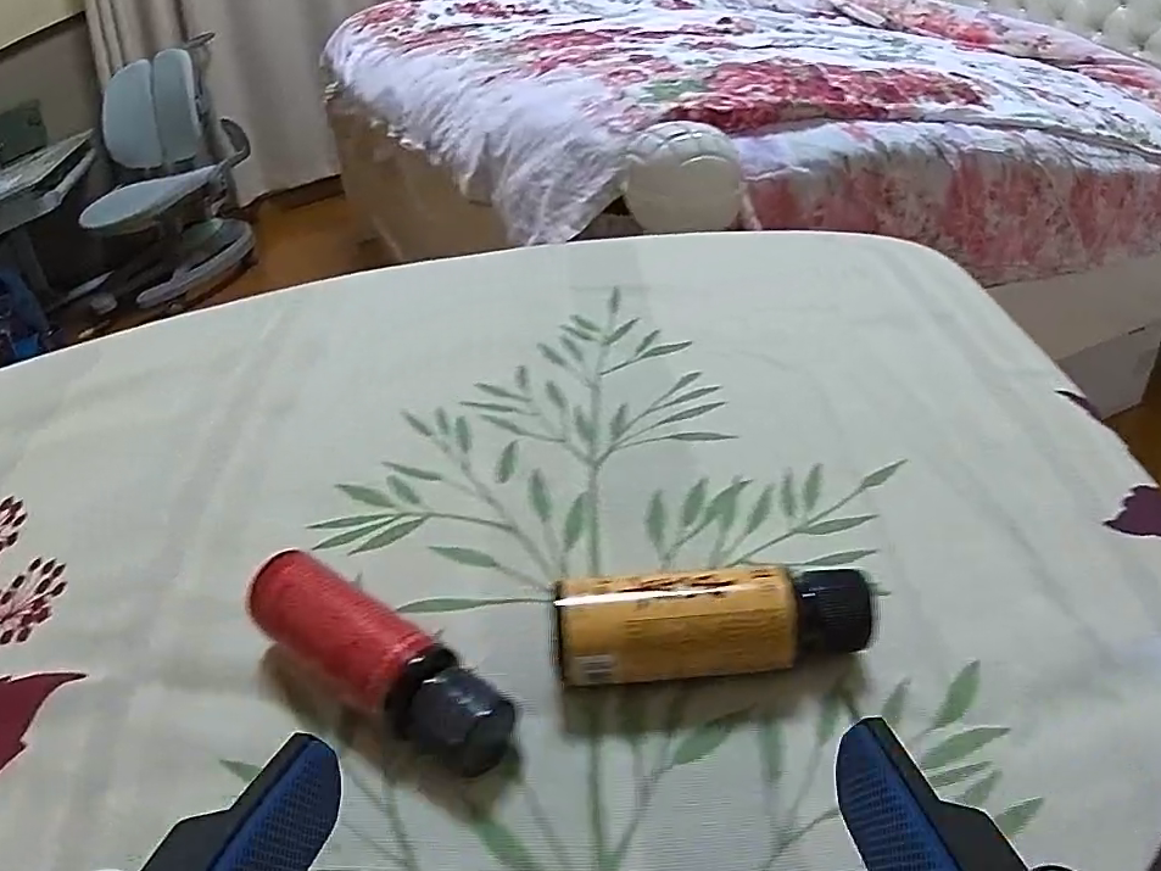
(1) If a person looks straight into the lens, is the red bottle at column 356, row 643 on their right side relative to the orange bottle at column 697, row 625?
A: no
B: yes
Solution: B
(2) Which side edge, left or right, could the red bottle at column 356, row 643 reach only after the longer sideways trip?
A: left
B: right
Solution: B
